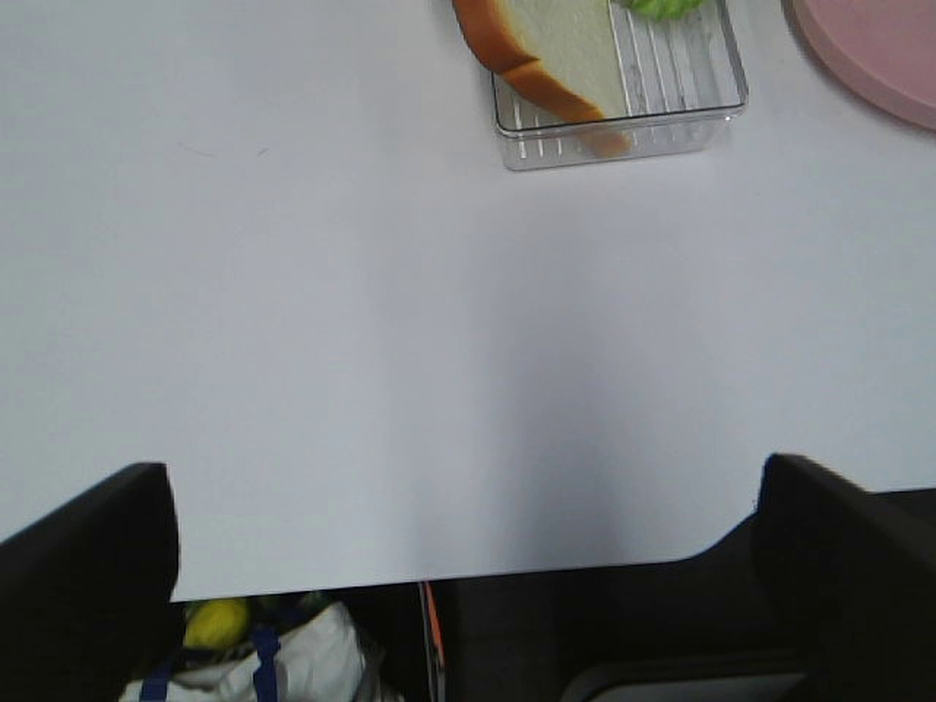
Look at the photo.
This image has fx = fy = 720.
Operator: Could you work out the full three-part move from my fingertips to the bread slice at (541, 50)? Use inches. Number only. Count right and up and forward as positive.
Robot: [1.6, 2.7, 10.5]
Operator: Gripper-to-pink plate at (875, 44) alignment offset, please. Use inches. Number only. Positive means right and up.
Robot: [9.7, 2.8]
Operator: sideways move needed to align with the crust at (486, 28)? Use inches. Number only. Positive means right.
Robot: 0.5
